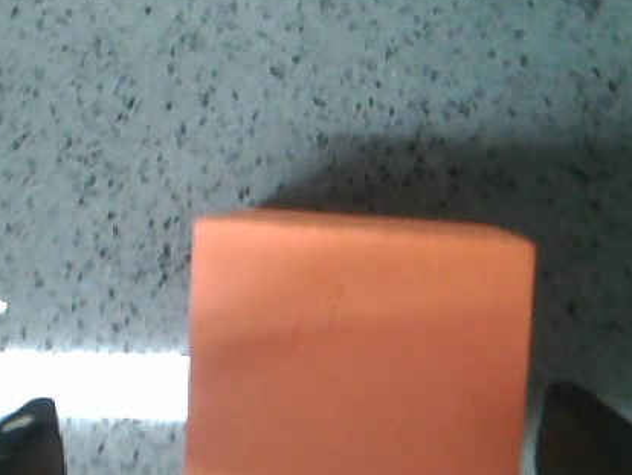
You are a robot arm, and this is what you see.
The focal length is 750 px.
* **viewer distance to the surface at (406, 2):** 7.4 inches.
* **depth at the surface at (109, 442):** 7.9 inches.
* **dist the surface at (260, 323) to the surface at (504, 303):** 1.7 inches.
* **depth of the surface at (176, 150):** 7.7 inches.
